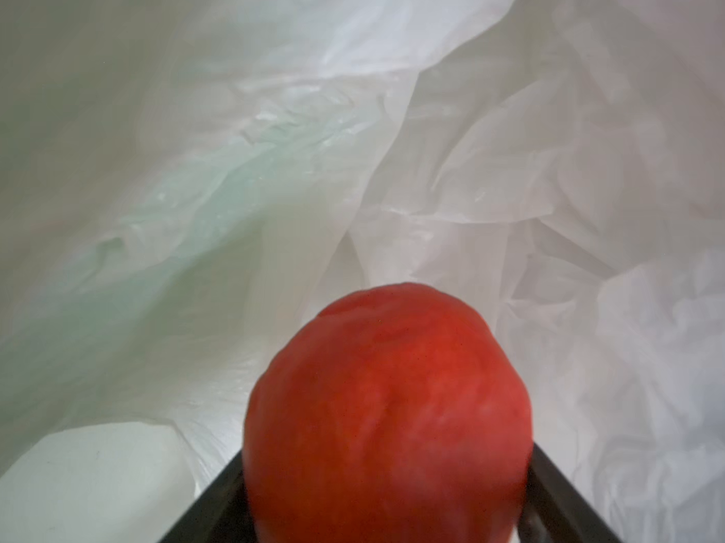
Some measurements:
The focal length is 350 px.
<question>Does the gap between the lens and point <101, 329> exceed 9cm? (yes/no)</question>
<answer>Yes</answer>
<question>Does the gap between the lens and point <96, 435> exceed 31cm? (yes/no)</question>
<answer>No</answer>
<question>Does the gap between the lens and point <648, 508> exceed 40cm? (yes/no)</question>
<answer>No</answer>
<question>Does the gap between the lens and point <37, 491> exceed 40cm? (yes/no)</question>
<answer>No</answer>
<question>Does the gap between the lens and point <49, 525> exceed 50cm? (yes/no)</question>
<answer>No</answer>
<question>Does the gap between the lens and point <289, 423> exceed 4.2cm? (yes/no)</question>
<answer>Yes</answer>
